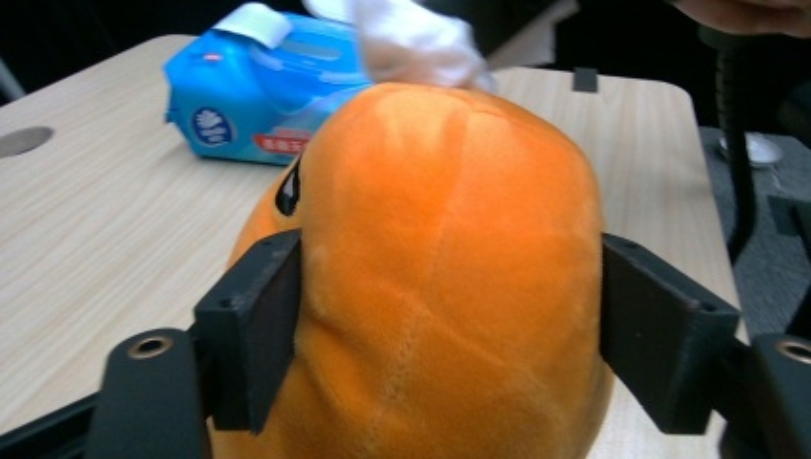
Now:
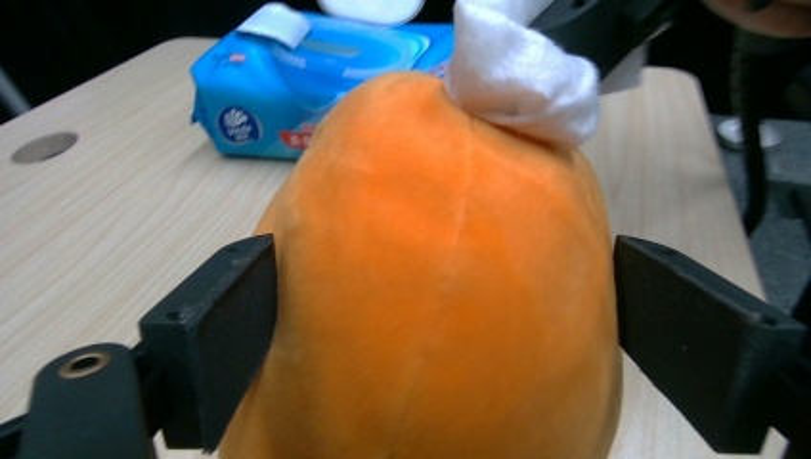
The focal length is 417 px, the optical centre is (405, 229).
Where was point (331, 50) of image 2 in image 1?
[311, 53]
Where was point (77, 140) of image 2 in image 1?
[52, 136]
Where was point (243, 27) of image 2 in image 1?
[221, 25]
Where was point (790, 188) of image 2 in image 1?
[791, 204]
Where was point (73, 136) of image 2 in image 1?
[49, 131]
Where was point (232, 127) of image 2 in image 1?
[205, 128]
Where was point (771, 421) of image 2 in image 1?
on the gripper
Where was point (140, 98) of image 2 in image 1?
[122, 95]
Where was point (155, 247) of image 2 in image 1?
[118, 250]
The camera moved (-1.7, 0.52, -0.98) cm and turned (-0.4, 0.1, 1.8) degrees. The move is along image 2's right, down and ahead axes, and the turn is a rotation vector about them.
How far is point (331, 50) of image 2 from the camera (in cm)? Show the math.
Same point in image 1: (311, 53)
Lens distortion: small
Corrected for the turn = (311, 53) rotated by (0.4, -0.1, -1.8) degrees = (304, 53)
Shift in x = 304 - 331 = -27 px
Pixels from centre = 304 - 405 = -101 px
Depth = (focal length * move right - pixels from centre * move ahead) / shift = (417 * (-1.7) - (-101) * (-0.98)) / (-27) = (-708.9 - 98.98) / (-27) = -807.88 / (-27) = 29.9 cm
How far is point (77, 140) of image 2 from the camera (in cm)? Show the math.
Same point in image 1: (52, 136)
Lens distortion: small
Corrected for the turn = (52, 136) rotated by (0.4, -0.1, -1.8) degrees = (47, 144)
Shift in x = 47 - 77 = -30 px
Pixels from centre = 47 - 405 = -358 px
Depth = (focal length * move right - pixels from centre * move ahead) / shift = (417 * (-1.7) - (-358) * (-0.98)) / (-30) = (-708.9 - 350.84) / (-30) = -1059.74 / (-30) = 35.3 cm
